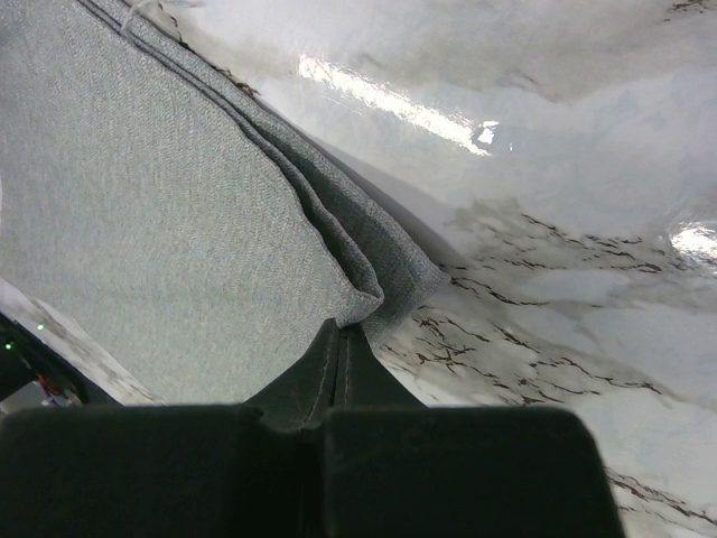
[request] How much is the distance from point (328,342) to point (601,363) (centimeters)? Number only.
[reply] 8.5
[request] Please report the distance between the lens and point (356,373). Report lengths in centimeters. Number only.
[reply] 9.6
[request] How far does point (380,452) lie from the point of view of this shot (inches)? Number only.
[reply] 1.3
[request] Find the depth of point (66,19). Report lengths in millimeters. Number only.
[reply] 173
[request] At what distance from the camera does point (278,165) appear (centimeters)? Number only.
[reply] 15.2
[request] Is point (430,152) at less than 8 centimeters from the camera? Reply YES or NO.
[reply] NO.
